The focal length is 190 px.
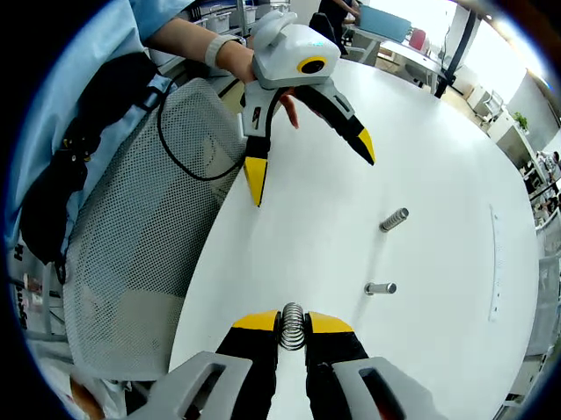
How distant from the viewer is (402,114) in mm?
349

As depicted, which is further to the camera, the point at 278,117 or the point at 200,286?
the point at 278,117

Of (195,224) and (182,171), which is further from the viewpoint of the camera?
(195,224)

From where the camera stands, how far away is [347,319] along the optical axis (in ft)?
0.631

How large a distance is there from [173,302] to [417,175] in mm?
470

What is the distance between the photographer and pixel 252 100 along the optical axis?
16.7cm

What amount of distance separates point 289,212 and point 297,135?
0.147 metres

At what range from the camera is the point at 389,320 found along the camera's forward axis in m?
0.185

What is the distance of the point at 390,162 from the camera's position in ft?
0.932

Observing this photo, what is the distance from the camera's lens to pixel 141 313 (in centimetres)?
17.8

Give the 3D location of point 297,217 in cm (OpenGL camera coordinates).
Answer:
(2.3, -1.0, -24.9)

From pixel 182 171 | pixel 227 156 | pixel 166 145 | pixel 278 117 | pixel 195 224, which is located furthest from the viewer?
pixel 278 117

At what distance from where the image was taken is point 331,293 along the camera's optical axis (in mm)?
207

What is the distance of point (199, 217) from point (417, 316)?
14.28 inches

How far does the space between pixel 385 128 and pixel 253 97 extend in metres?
0.296

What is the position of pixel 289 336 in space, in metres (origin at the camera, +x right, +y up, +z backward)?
(0.004, -0.068, -0.084)

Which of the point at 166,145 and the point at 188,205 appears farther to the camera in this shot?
the point at 188,205

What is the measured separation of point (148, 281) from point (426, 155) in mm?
554

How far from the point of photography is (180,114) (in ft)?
0.680

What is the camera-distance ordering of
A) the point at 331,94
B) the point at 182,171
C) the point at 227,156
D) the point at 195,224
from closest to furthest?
the point at 331,94 < the point at 182,171 < the point at 195,224 < the point at 227,156

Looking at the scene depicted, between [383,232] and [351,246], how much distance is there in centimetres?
5.6

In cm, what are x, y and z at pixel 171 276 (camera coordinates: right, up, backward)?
(-16.6, -9.6, -23.3)

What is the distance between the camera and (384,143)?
11.93 inches
